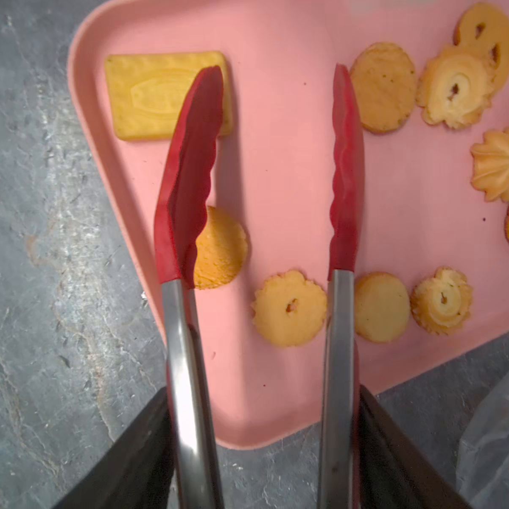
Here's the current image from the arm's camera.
**Question:** how far is the pink tray near (430,221) away from the gripper tips
(Unit: metres) Just the number.
**Answer:** 0.146

